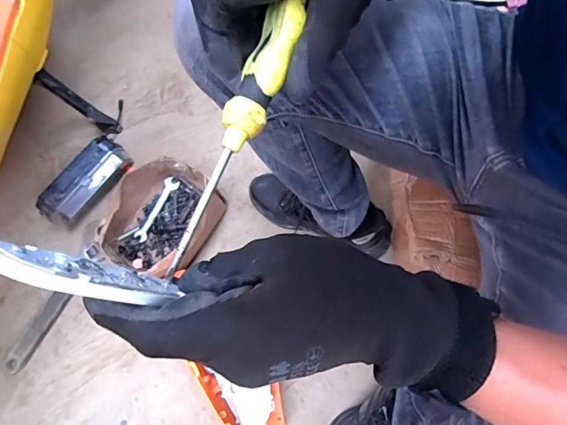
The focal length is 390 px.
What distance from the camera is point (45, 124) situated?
0.843 metres

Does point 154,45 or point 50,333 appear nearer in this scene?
point 50,333

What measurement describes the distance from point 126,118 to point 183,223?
0.288 meters

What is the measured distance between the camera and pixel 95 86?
870 millimetres

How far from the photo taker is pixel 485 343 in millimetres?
183

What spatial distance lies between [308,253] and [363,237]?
0.461 metres

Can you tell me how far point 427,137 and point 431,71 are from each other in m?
0.065

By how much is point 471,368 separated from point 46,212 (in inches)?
29.52

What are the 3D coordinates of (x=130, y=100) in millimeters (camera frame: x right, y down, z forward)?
(-335, -245, 862)

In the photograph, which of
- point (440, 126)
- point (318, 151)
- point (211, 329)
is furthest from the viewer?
point (318, 151)

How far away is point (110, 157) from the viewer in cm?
75.7

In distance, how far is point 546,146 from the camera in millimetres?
337

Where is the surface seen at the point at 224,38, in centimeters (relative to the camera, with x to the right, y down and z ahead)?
(-3.4, -10.1, 22.8)

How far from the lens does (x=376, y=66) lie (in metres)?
0.368

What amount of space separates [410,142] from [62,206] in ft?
2.029

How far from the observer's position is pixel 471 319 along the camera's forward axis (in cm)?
18.8

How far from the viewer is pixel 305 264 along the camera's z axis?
0.613ft

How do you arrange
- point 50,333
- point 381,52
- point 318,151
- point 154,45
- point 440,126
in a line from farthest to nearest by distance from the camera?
point 154,45 → point 50,333 → point 318,151 → point 440,126 → point 381,52

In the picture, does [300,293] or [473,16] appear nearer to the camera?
[300,293]

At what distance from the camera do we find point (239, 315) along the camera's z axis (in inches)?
6.85

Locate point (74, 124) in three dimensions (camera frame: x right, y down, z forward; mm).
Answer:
(-447, -189, 842)

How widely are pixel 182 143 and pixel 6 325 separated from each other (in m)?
0.459

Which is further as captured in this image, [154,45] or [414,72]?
[154,45]
